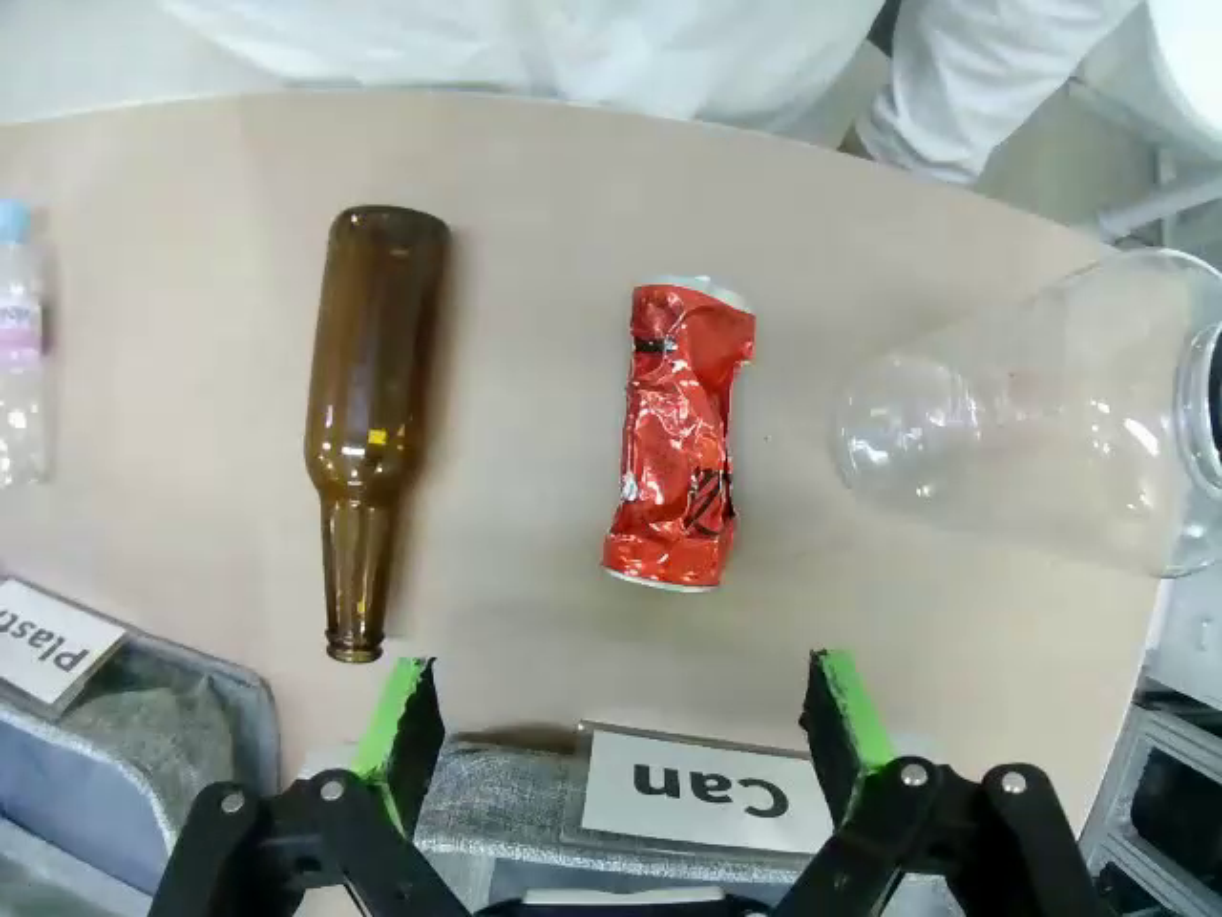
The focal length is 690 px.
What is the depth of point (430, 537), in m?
0.317
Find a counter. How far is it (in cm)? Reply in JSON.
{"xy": [533, 247], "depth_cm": 31.2}
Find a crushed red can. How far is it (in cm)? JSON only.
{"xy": [673, 434], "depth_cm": 27.8}
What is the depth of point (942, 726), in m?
0.321
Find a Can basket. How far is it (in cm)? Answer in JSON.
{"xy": [499, 788], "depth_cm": 27.0}
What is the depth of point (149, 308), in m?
0.313
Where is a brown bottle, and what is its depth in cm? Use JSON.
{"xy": [373, 411], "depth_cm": 27.0}
